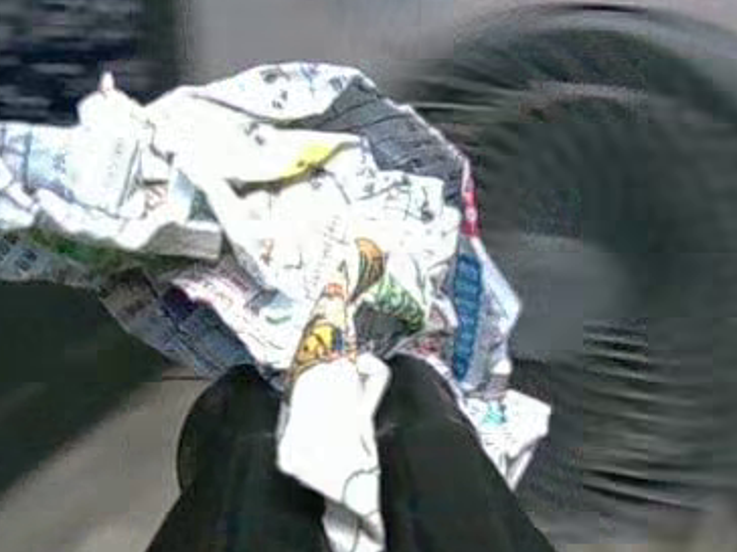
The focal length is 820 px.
Is the surface at (248, 195) less than 60 millimeters out from the lens? Yes or no? -> No
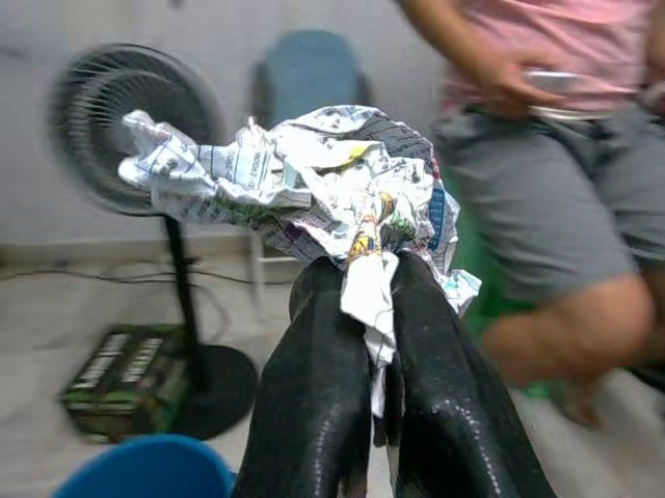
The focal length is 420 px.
Is the surface at (183, 322) less than 500 millimeters out from the lens? Yes or no? -> No
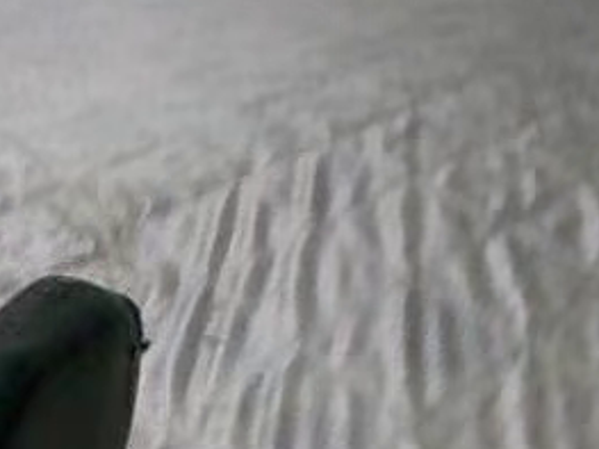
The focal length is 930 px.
Is the surface at (447, 42) less than 2000 millimeters out from the lens? Yes or no? -> Yes
